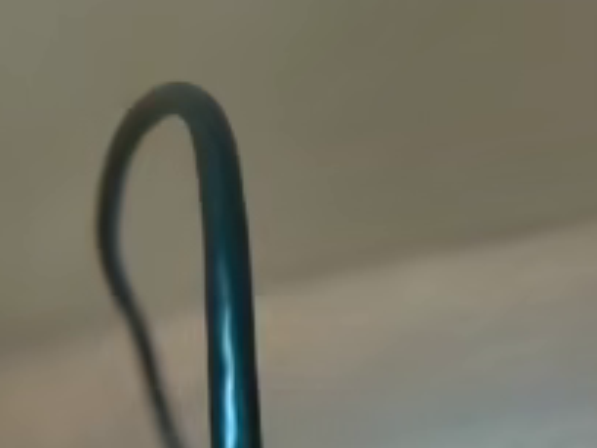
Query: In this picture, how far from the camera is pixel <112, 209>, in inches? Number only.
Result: 22.9
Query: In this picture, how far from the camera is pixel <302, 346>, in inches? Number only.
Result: 24.8
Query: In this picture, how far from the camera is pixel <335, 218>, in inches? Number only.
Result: 24.0
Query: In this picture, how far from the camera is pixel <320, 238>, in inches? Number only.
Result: 24.6
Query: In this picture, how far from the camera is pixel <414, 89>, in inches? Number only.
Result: 20.6
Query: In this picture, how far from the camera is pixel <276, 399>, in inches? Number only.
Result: 24.1
